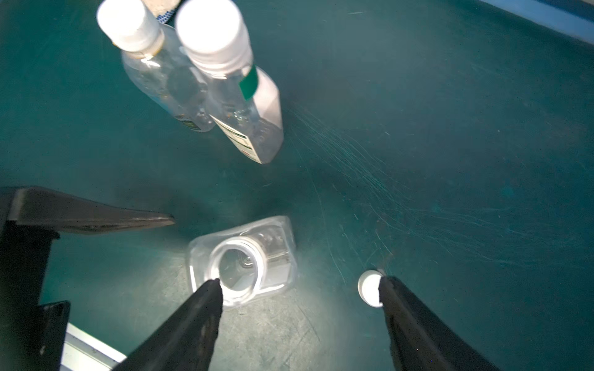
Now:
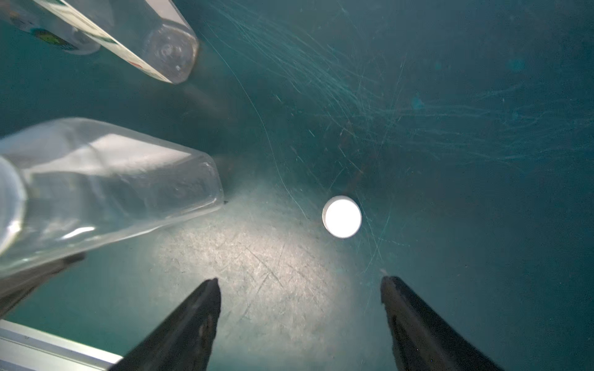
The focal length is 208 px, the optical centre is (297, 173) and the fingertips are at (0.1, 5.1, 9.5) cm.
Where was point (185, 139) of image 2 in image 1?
[261, 205]
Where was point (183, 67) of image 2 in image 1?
[270, 153]
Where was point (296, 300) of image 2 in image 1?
[330, 356]
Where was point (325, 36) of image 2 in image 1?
[372, 148]
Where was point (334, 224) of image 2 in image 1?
[367, 293]
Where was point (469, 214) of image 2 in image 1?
[473, 303]
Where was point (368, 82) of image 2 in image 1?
[400, 186]
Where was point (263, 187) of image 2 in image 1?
[315, 253]
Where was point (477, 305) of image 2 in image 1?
out of view
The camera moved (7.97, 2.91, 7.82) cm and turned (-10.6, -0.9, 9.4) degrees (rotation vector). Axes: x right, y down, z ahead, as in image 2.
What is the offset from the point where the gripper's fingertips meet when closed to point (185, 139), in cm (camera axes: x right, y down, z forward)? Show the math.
Match in image 1: (261, 205)
Lens distortion: small
With the camera's turn undone = (261, 205) rotated by (10.6, 0.9, -9.4) degrees = (267, 171)
Parallax in x = 267 - 185 = 82 px
Pixels from centre = 267 - 297 = -30 px
Depth = (focal length * move right - pixels from centre * move ahead) / parallax = (208 * 7.97 - (-30) * 7.82) / 82 = (1657.76 - (-234.6)) / 82 = 1892.36 / 82 = 23.1 cm
Right of the camera ~ -12.4 cm
Down from the camera ~ -3.6 cm
From the fingertips = (right, down, depth) - fingertips = (-12.4, -3.6, 23.1) - (0.1, 5.1, 9.5) = (-12.5, -8.7, 13.6) cm
Between the fingers? no
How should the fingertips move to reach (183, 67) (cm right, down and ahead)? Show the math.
Match in image 1: (270, 153)
Lens distortion: small
With the camera's turn undone = (270, 153) rotated by (10.6, 0.9, -9.4) degrees = (266, 118)
Parallax in x = 266 - 183 = 83 px
Pixels from centre = 266 - 297 = -31 px
Depth = (focal length * move right - pixels from centre * move ahead) / parallax = (208 * 7.97 - (-31) * 7.82) / 83 = (1657.76 - (-242.42)) / 83 = 1900.18 / 83 = 22.9 cm
Right of the camera ~ -12.6 cm
Down from the camera ~ -10.8 cm
From the fingertips = (right, down, depth) - fingertips = (-12.6, -10.8, 22.9) - (0.1, 5.1, 9.5) = (-12.7, -15.9, 13.4) cm
Between the fingers? no
